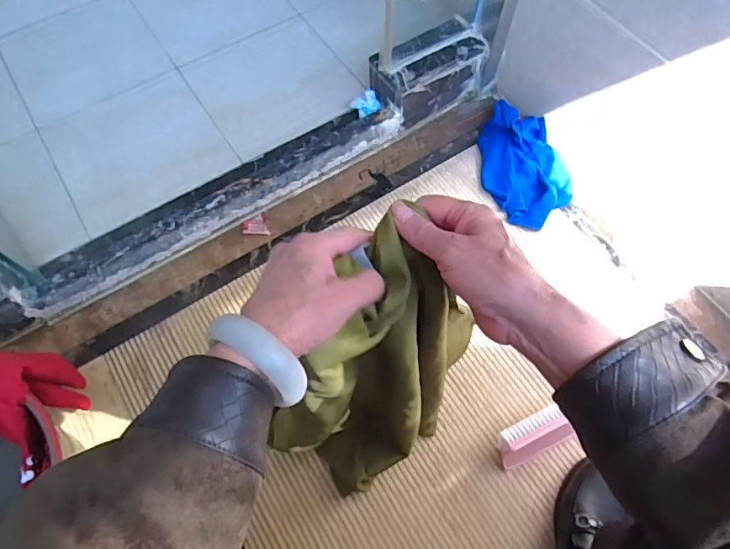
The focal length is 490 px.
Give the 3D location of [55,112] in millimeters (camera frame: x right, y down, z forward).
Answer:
(-637, -334, 1007)

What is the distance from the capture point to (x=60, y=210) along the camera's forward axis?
866mm

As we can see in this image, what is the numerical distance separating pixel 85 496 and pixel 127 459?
23mm

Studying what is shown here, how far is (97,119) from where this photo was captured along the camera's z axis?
994 mm

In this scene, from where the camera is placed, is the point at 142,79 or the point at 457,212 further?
the point at 142,79

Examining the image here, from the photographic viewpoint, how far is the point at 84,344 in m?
0.76

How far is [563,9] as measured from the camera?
77.0 centimetres

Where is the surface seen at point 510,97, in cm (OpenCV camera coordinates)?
(28.3, -34.5, 95.3)

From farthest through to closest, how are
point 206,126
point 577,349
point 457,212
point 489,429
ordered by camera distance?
point 206,126 > point 489,429 > point 457,212 > point 577,349

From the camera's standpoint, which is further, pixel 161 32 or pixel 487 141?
pixel 161 32

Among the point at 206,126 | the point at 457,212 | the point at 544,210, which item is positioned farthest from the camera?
the point at 206,126

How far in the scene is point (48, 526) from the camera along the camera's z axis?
216 mm

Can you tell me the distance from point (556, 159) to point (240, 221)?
0.58m

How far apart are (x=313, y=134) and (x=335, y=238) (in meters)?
0.66

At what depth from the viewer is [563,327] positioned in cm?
27.1

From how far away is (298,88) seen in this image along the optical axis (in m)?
1.02

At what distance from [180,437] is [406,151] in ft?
2.58

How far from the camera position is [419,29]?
1.13 meters

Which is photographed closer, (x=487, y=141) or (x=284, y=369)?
(x=284, y=369)

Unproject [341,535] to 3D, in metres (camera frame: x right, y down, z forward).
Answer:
(-0.030, 0.340, 0.638)

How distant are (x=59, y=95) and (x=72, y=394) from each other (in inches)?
28.07

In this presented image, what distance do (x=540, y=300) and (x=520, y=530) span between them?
495 millimetres

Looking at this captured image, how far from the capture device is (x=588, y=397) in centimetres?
26.7
